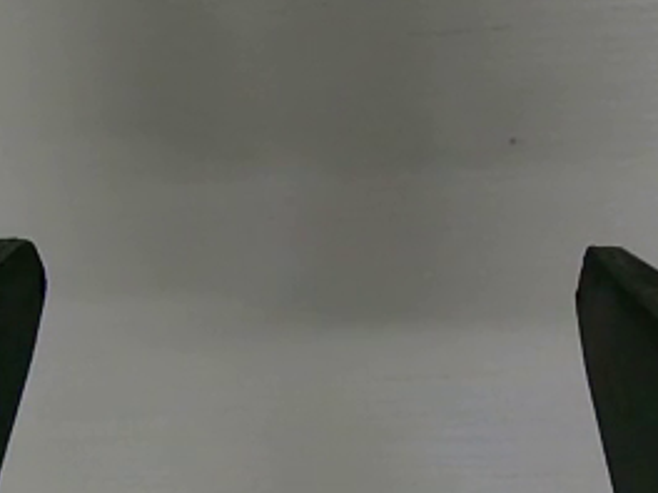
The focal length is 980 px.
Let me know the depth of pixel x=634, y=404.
4.8 inches
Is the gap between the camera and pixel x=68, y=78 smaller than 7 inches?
no
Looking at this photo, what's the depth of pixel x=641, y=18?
8.0 inches
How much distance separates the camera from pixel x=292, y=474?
11.8 inches
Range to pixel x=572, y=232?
9.3 inches
